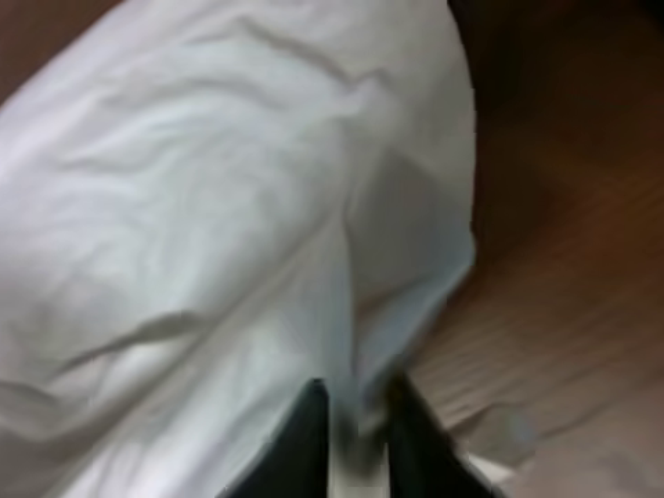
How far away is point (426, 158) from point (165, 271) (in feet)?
0.595

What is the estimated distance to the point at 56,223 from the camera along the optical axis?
336mm

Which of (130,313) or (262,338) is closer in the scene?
(262,338)

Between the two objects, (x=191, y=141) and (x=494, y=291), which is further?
(x=191, y=141)

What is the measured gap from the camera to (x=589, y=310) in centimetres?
18.8

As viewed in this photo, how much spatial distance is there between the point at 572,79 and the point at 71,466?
0.395 m

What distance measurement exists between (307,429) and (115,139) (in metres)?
0.291

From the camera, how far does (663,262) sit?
0.175 meters

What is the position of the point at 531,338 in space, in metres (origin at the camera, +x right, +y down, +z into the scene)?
(0.091, 0.040, 0.199)

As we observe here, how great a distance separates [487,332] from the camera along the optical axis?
0.207m

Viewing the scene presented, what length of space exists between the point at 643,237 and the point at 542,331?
0.187 ft

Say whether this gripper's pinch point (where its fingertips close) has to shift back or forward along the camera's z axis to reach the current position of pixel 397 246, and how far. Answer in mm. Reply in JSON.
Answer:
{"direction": "forward", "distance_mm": 129}

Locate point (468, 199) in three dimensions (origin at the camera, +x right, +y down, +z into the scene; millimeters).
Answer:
(64, -23, 207)

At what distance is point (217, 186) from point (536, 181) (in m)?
0.178

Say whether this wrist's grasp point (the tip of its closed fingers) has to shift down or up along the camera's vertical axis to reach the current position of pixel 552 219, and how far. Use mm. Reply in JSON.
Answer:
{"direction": "up", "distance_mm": 47}

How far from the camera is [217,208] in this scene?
275mm

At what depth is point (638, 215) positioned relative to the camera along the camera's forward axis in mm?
178

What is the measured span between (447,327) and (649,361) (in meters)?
0.085

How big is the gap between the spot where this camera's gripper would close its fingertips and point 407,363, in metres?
0.136

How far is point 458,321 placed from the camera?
0.212 m

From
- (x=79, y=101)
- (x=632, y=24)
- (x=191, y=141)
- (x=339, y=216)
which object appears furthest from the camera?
(x=79, y=101)

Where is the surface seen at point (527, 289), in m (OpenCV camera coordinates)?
(0.088, 0.018, 0.198)

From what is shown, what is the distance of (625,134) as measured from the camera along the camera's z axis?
17.8 centimetres

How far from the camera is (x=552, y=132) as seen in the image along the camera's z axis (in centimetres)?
18.9

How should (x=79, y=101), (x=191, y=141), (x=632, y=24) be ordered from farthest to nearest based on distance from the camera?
(x=79, y=101), (x=191, y=141), (x=632, y=24)

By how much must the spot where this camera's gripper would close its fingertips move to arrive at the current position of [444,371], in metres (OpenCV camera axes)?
(0.051, 0.025, 0.122)

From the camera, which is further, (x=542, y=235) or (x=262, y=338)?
(x=262, y=338)
